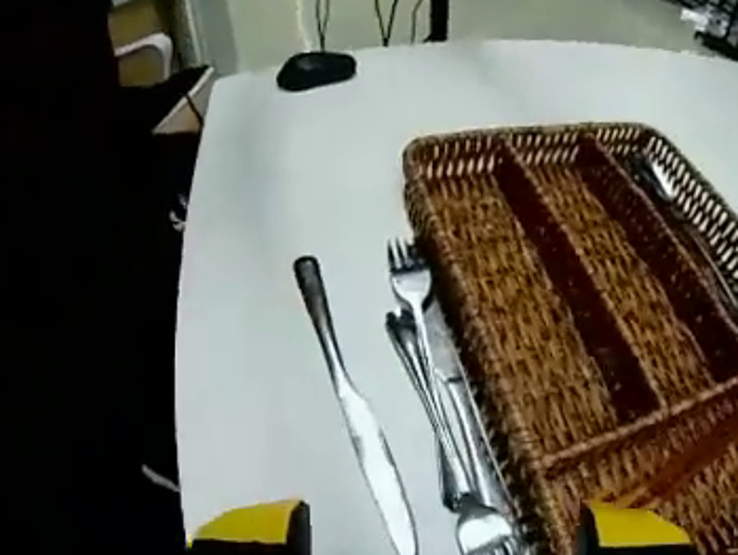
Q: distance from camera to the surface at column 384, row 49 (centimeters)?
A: Looks like 58.4cm.
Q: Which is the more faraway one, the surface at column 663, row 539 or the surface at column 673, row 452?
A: The surface at column 673, row 452 is further away.
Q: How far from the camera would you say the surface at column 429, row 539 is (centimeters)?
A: That's 21.5cm.
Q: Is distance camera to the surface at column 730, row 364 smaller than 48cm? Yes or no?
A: yes
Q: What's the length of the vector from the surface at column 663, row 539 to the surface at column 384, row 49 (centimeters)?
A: Best guess: 64.6cm.
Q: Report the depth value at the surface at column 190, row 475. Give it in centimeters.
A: I'd say 24.2cm.
